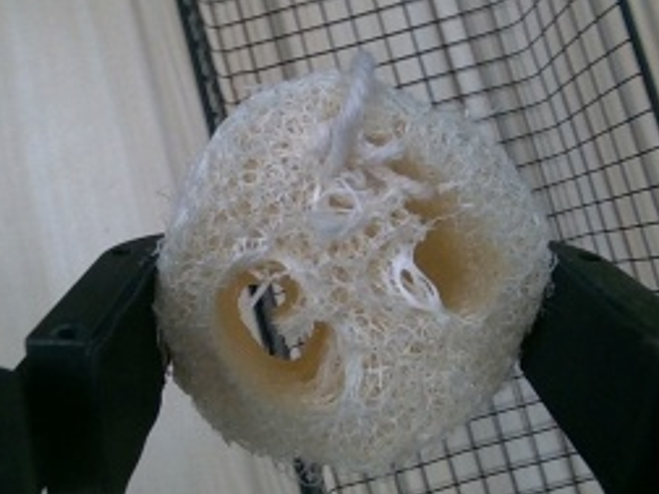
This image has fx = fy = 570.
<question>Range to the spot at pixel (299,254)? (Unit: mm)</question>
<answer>72 millimeters.</answer>
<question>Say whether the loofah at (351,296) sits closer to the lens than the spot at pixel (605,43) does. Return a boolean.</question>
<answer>True</answer>
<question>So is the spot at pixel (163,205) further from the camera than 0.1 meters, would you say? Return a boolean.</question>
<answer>True</answer>
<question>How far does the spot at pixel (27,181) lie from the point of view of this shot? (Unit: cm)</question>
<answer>26.4 centimeters.</answer>
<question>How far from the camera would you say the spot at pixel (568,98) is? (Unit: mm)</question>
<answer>270 millimeters.</answer>
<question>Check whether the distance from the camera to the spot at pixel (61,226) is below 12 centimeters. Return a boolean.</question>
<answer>False</answer>
